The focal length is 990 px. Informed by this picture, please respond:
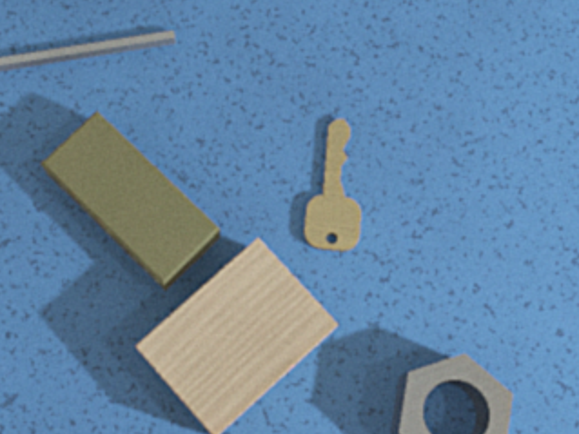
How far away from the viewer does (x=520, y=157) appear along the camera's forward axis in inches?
13.47

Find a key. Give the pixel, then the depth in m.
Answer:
(333, 200), 0.331 m

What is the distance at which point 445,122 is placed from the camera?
1.126 feet

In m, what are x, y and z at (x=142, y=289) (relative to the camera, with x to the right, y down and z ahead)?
(-0.049, 0.024, 0.323)

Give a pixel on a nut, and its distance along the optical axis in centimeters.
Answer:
(483,402), 31.0 centimeters

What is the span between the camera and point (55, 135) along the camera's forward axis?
333 mm

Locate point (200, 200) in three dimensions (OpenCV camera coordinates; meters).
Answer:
(-0.030, -0.005, 0.331)

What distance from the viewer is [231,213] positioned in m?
0.331

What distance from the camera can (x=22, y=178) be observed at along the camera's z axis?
328 millimetres

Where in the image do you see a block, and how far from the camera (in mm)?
[131,200], 314 mm

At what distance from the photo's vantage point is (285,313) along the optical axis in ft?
0.998

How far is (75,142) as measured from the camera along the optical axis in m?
0.317

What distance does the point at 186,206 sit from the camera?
315 millimetres
